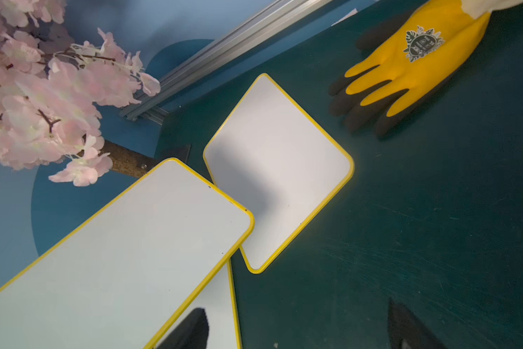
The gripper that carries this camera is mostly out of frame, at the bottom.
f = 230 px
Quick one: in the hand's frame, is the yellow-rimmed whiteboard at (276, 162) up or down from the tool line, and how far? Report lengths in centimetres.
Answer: 4.4 down
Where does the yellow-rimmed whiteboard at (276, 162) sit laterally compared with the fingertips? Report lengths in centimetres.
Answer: 2.7 to the left
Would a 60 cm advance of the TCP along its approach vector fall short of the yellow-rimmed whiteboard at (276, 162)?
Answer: no
